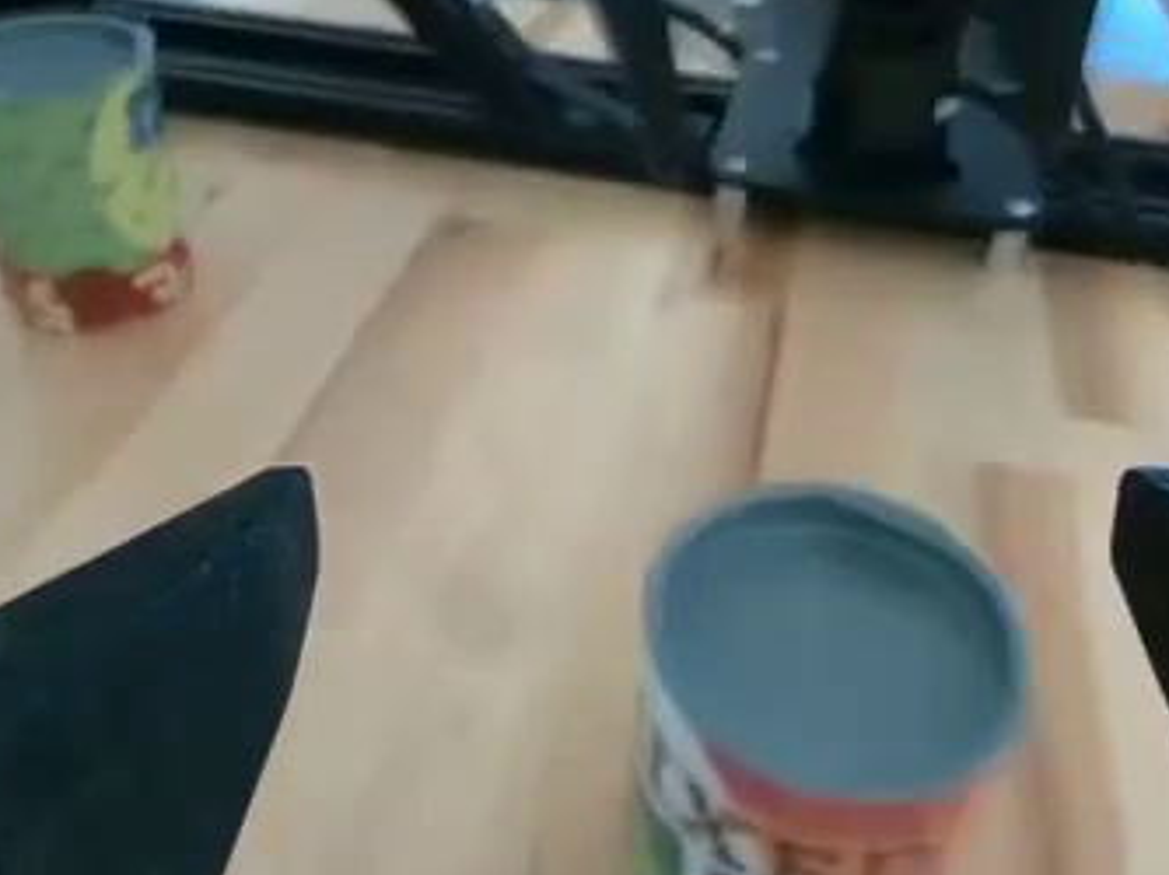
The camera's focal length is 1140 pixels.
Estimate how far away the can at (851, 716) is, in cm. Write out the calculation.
True size ≈ 5.8 cm
Edges: (650, 707), (1021, 725)
Size in the image = sqrt((1021 - 650)^2 + (725 - 707)^2) = 371 px
Depth = focal length * true size / size in the image = 1140 * 5.8 / 371 = 17.8 cm
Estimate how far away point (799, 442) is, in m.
0.35
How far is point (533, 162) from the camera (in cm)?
47.3
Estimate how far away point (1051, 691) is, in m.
0.28
